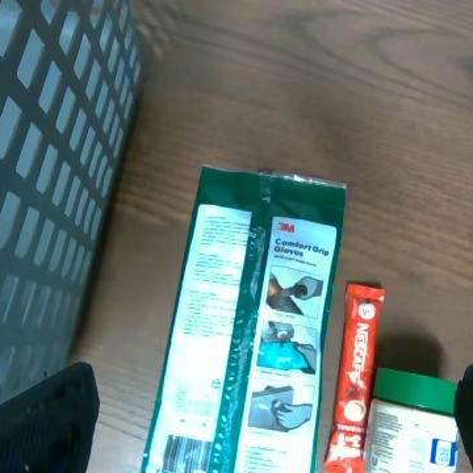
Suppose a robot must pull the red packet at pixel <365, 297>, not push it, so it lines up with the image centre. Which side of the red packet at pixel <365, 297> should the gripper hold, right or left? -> left
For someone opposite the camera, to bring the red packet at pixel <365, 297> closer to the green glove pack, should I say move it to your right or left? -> right
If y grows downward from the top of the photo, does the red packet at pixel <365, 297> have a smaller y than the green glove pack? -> yes
